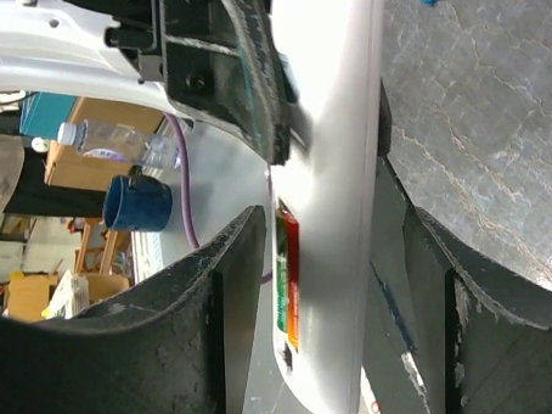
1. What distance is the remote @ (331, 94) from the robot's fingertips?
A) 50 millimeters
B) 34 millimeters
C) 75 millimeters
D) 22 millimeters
A)
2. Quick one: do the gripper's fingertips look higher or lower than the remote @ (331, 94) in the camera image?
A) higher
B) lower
B)
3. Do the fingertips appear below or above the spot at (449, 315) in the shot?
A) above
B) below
A)
